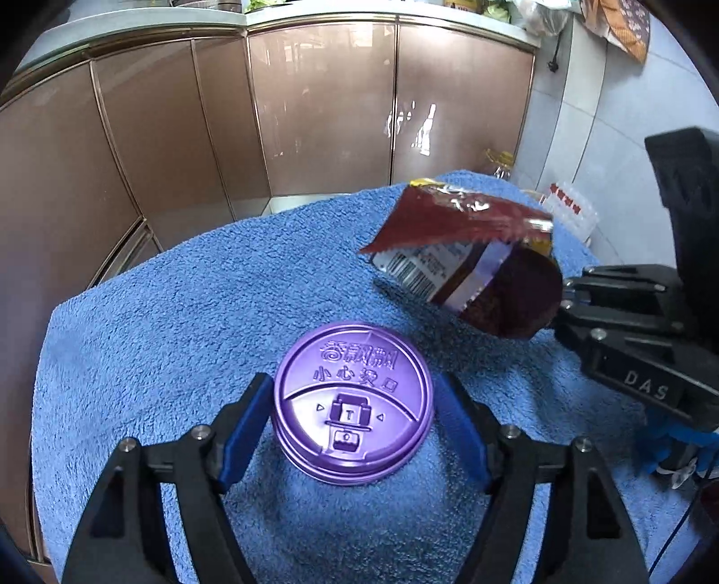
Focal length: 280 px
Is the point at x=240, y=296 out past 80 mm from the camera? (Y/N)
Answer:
Y.
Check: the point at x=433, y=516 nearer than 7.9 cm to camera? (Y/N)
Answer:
N.
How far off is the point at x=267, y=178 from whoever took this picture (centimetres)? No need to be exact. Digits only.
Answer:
92
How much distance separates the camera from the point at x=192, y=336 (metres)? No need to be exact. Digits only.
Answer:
0.16
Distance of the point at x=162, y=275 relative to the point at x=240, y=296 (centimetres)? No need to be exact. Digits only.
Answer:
9
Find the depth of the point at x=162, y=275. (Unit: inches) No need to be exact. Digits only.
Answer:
8
